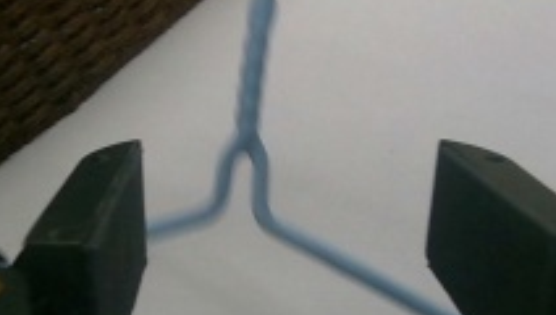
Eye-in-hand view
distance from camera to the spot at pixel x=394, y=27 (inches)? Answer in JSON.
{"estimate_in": 14.1}
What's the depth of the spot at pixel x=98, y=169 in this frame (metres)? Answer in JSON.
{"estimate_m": 0.089}
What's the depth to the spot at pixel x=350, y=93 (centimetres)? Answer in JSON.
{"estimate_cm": 32.6}
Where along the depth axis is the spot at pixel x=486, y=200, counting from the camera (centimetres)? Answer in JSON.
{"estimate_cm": 8.9}
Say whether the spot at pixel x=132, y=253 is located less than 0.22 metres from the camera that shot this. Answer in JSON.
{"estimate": true}
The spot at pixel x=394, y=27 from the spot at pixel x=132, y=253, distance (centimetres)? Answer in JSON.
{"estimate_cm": 30.2}
